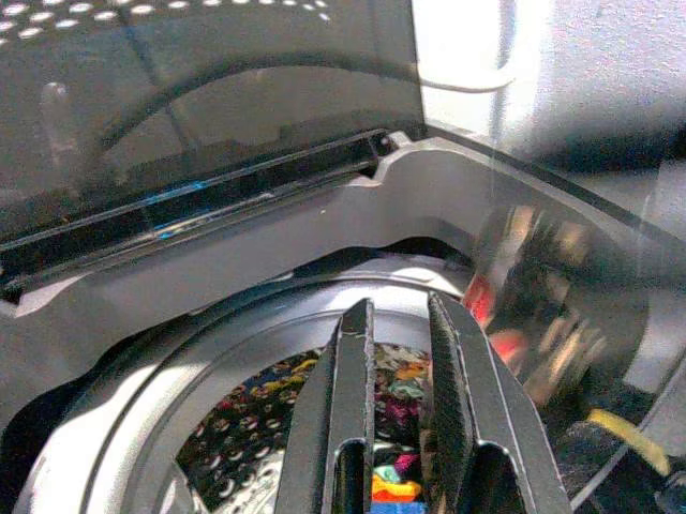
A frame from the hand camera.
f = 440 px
Tell me the distance between the camera and pixel x=446, y=26. Give it in mm. Roughly is fine. Reply in plain English.
It's 568mm away.
Quick check: how far is pixel x=222, y=440 from pixel x=348, y=48 (mm)? Roughly is fine. Reply in plain English.
Somewhere around 462mm.
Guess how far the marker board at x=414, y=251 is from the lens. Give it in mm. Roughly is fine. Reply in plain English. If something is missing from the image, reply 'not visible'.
not visible
